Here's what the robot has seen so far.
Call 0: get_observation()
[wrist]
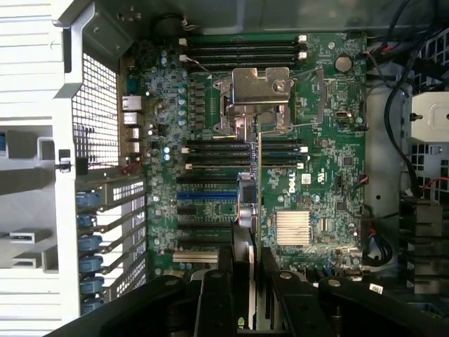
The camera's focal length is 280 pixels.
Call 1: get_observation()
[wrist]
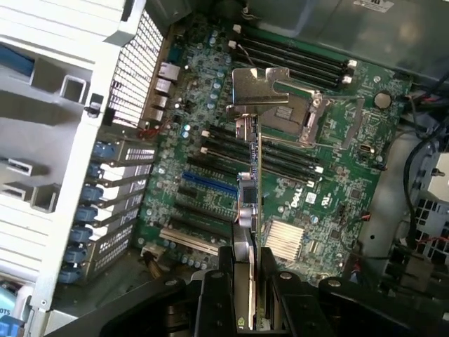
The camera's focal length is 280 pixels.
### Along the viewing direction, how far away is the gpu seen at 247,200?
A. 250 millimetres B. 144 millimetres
B

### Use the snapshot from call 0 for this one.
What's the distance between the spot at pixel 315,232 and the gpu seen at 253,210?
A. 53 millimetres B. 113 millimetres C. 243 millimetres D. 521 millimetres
C

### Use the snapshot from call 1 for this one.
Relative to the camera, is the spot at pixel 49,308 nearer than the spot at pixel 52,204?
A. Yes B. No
A

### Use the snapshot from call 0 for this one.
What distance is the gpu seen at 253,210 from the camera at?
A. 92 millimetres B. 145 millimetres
B

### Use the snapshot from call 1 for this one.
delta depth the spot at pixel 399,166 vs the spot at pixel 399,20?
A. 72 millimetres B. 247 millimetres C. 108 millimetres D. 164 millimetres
C

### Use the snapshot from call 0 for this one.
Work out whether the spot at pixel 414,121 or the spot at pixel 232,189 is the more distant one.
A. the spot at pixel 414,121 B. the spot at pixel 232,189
B

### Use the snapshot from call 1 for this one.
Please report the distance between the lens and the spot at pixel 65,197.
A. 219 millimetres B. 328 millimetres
A

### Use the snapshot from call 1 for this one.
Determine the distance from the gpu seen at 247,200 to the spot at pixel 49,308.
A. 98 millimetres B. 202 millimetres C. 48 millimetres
B

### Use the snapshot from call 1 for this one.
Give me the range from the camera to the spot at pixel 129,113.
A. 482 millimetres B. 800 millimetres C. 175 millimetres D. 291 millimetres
D

